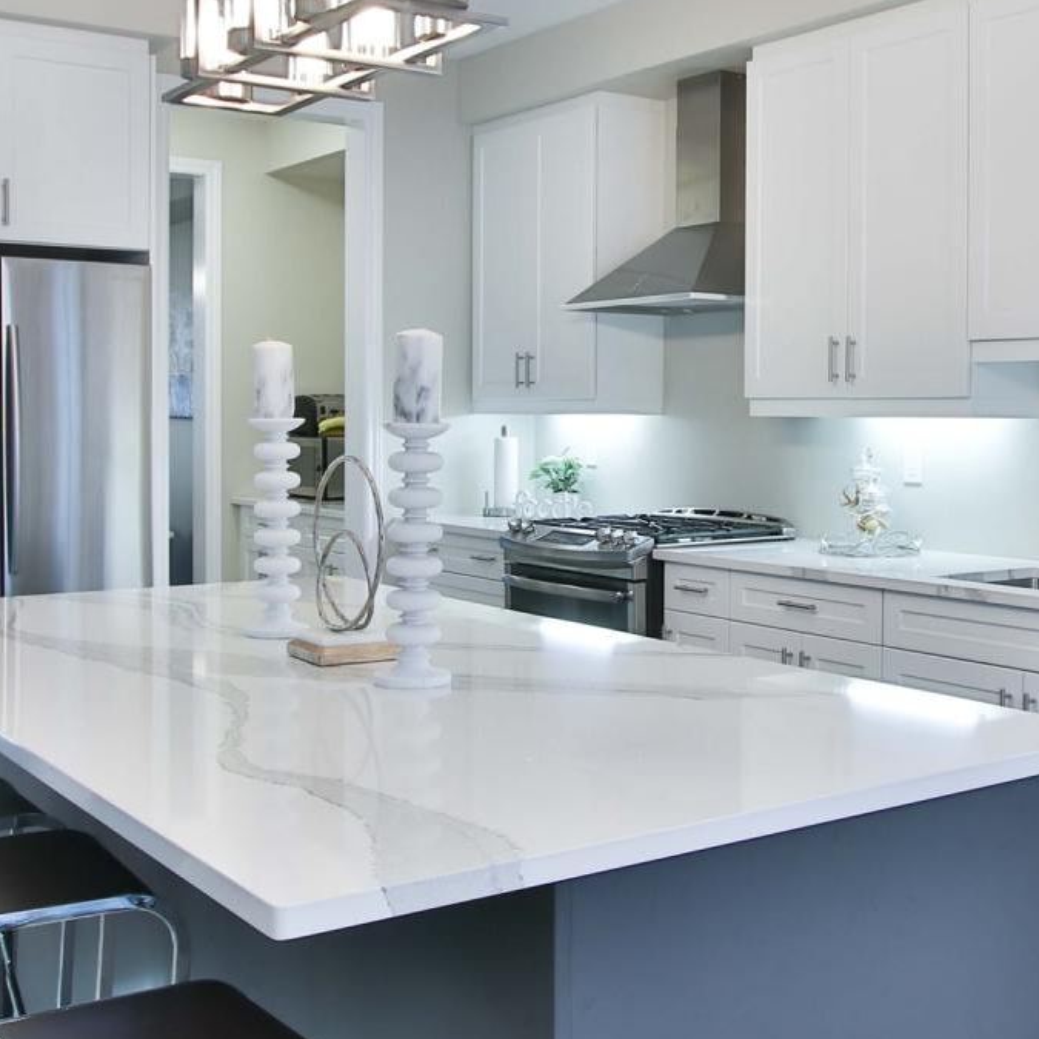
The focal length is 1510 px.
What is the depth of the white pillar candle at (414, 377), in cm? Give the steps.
Endpoints: (419, 328), (416, 425)
True size ≈ 14.1 cm
Size in the image = √((419 - 416)² + (425 - 328)²) = 97 px
Distance from the camera = focal length × true size / size in the image = 1510 × 14.1 / 97 = 219.5 cm
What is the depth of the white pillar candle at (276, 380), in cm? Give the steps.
Endpoints: (273, 341), (273, 419)
True size ≈ 13.9 cm
Size in the image = 419 - 341 = 78 px
Distance from the camera = focal length × true size / size in the image = 1510 × 13.9 / 78 = 269.1 cm
